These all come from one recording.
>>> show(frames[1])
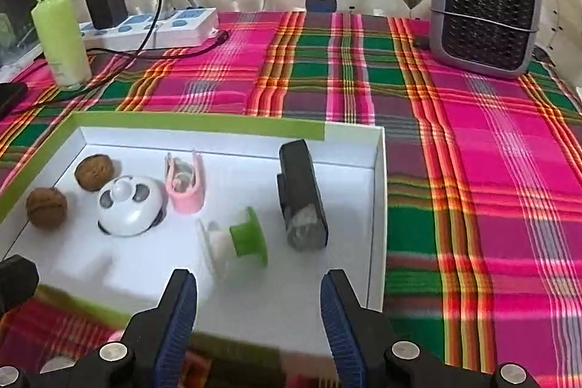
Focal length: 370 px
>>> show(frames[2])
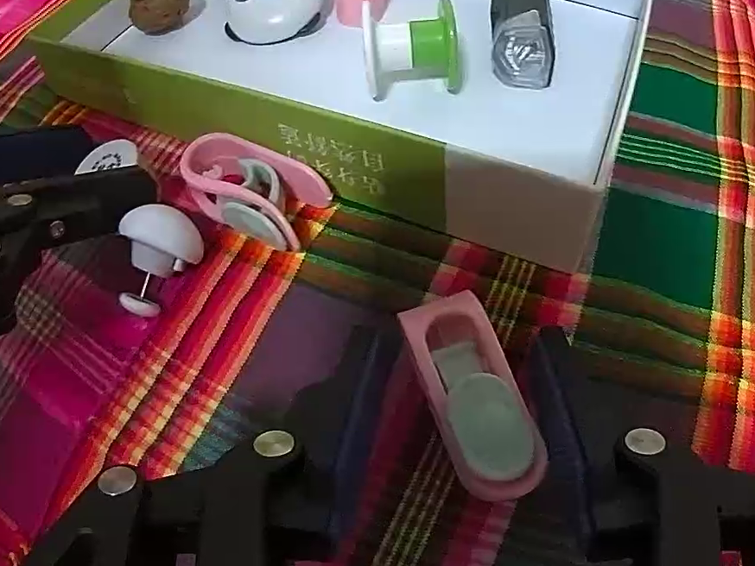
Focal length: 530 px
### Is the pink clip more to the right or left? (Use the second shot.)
right

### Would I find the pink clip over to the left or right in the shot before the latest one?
left

